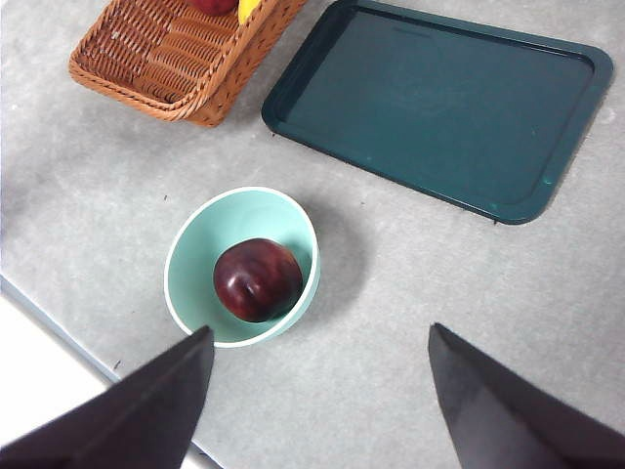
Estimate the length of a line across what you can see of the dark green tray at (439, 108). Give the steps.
Real size ≈ 27.0 cm
Opposite edges: (305, 40), (578, 147)
Apparent size = √((578 − 305)² + (147 − 40)²) = 293 px
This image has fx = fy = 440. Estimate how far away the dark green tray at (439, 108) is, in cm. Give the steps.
Depth = focal length × real size ÷ apparent size = 440 × 27.0 ÷ 293 = 40.5 cm
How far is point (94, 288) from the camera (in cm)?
41.6
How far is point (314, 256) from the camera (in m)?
0.310
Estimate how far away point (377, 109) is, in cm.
39.2
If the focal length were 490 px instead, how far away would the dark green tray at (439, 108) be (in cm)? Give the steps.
Depth = focal length × real size ÷ apparent size = 490 × 27.0 ÷ 293 = 45.2 cm
